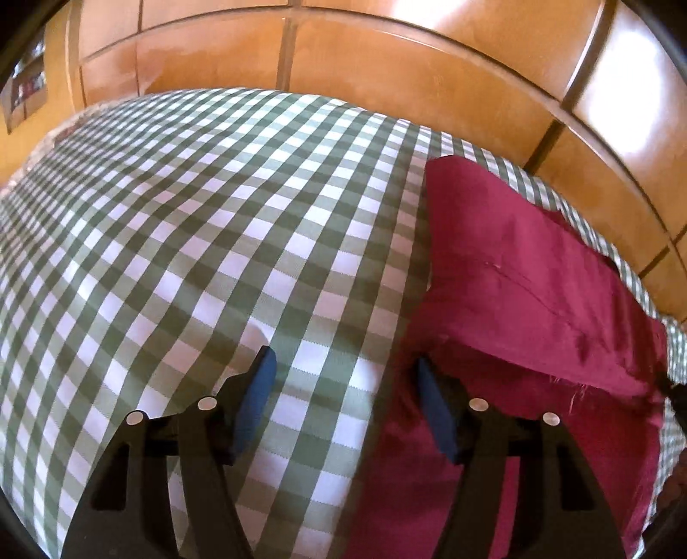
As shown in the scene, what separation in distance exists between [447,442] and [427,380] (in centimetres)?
3.2

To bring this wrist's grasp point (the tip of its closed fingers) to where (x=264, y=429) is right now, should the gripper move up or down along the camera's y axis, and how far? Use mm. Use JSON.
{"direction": "down", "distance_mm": 26}

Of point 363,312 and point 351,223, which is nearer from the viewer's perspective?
point 363,312

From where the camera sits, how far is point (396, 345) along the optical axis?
5.19 inches

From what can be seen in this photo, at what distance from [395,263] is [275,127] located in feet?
0.650

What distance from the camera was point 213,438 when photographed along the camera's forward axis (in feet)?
0.200

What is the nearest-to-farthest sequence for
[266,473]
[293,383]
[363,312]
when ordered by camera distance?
1. [266,473]
2. [293,383]
3. [363,312]

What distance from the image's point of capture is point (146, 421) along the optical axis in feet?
0.197

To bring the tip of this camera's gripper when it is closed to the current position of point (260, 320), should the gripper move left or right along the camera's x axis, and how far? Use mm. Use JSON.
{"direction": "left", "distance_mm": 40}

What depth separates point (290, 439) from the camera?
0.319 feet

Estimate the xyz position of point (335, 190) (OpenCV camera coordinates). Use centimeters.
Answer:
(-0.5, -7.5, 19.4)

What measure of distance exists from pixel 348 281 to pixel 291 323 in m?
0.041

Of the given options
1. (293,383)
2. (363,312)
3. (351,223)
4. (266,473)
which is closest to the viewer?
(266,473)

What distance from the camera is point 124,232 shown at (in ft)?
0.440

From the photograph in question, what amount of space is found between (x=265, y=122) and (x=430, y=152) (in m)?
0.183

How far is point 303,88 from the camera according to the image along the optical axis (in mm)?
318

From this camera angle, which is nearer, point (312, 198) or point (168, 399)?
point (168, 399)

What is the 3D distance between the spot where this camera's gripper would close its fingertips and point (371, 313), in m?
0.028

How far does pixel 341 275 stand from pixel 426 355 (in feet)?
0.217

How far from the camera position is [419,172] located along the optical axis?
0.751 feet

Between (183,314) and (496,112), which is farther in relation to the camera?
(496,112)

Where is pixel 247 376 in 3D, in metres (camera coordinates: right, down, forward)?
(-0.035, 0.033, 0.089)

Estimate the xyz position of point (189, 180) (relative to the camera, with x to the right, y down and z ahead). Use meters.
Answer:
(-0.122, -0.085, 0.173)

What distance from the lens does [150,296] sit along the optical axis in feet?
0.385

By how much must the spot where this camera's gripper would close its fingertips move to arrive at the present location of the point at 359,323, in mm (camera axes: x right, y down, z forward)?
(9, -16, 5)

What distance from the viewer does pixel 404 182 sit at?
0.216m

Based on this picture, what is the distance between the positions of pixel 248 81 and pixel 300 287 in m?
0.408
